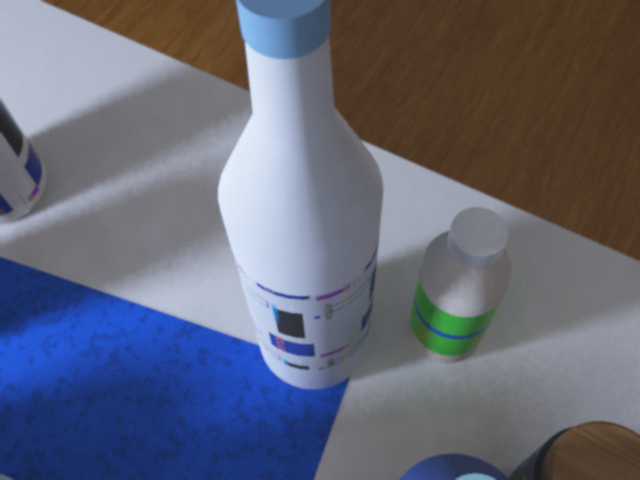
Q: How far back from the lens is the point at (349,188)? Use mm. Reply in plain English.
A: The range from the camera to the point at (349,188) is 286 millimetres.
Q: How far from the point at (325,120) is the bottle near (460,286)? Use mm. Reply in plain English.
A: Straight-line distance, the bottle near (460,286) to the point at (325,120): 157 millimetres.
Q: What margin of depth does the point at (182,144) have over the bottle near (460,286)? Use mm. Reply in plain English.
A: Along the viewing axis, the point at (182,144) lies beyond the bottle near (460,286) by 186 millimetres.
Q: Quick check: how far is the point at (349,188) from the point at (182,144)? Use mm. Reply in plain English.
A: The point at (182,144) lies at a distance from the point at (349,188) of about 310 millimetres.
